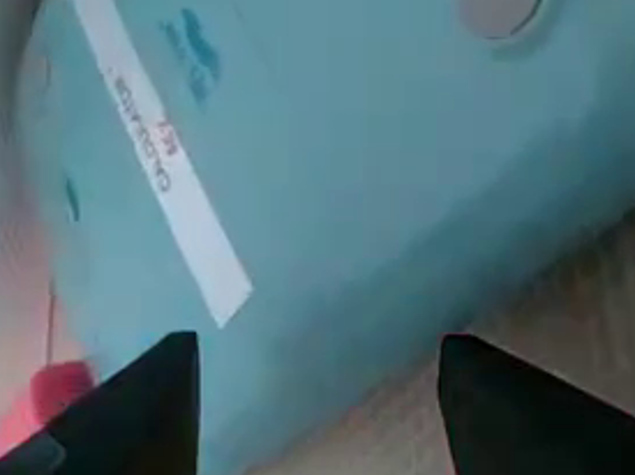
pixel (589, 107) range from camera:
0.08m
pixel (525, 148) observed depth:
0.08m
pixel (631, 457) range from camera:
0.07m
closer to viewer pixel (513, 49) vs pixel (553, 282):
pixel (513, 49)
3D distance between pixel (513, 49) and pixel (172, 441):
0.06m
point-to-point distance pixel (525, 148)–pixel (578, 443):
0.03m
